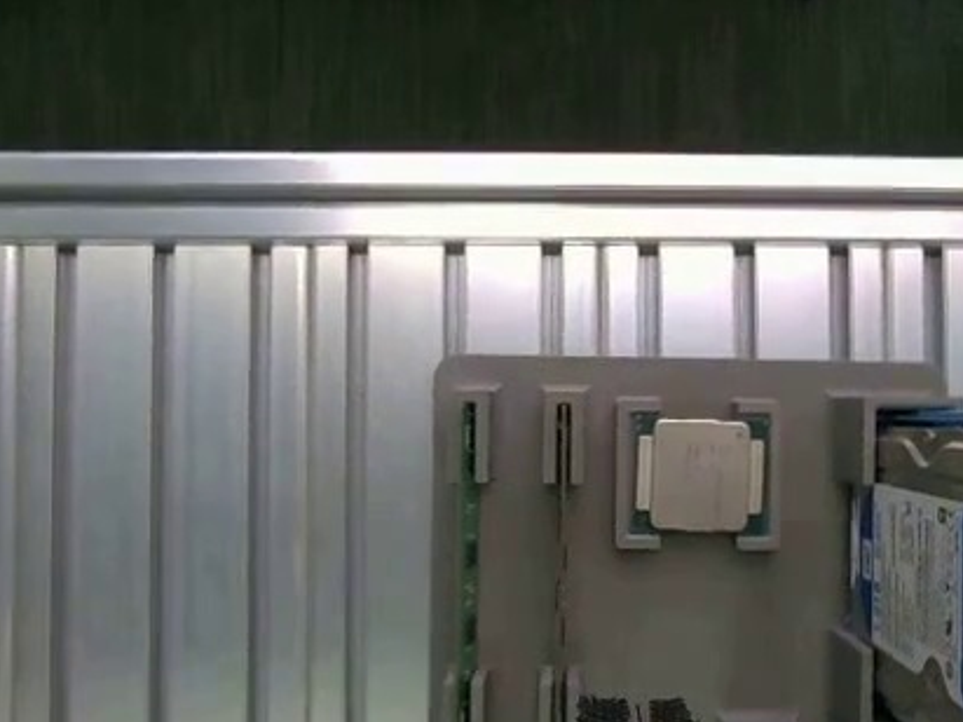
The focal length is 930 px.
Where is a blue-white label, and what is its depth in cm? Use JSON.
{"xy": [933, 594], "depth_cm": 28.9}
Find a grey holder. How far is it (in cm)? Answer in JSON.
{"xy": [781, 394], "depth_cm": 37.6}
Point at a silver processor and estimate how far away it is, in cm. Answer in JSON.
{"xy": [697, 477], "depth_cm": 36.0}
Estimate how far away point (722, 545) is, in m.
0.37
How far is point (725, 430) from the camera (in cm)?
36.0
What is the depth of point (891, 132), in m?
1.26
